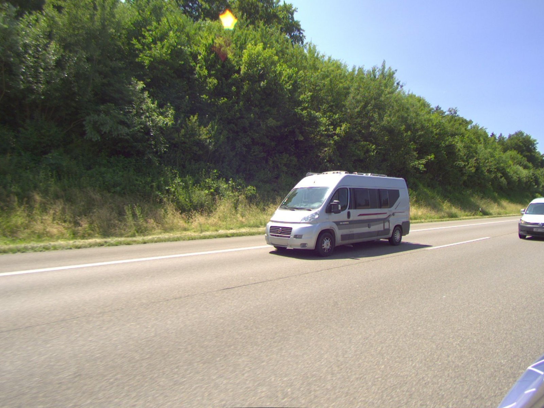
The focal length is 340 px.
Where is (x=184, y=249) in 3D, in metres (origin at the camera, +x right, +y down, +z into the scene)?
(-2.75, 1.37, 10.50)

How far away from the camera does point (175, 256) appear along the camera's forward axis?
9.21 metres

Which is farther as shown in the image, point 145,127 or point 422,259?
point 145,127

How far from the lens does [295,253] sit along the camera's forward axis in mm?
9850

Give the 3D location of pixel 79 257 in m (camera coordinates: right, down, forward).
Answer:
(-5.12, 1.37, 8.92)

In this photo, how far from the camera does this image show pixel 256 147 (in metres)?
25.8

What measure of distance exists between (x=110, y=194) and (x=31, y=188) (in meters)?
3.15

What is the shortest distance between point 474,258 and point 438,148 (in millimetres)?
40262

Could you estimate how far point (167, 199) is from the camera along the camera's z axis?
18.0 meters

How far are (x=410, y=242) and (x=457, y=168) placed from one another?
41.2 metres

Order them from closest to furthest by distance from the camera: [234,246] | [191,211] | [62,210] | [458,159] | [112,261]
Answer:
[112,261] → [234,246] → [62,210] → [191,211] → [458,159]

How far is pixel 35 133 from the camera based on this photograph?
16842 mm

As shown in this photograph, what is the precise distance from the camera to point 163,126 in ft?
70.2

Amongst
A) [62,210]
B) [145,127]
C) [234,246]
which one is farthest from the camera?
[145,127]

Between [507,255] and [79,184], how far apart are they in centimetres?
1701

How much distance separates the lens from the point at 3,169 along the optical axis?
1431 cm

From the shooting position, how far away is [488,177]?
58.2 metres

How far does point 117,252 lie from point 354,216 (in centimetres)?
718

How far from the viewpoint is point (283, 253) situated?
981 cm

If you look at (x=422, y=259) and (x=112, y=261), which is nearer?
(x=112, y=261)

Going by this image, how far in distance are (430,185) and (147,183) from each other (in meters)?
40.6

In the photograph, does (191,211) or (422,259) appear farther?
(191,211)

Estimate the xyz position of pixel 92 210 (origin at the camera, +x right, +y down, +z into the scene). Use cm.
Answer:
(-816, 29, 1521)
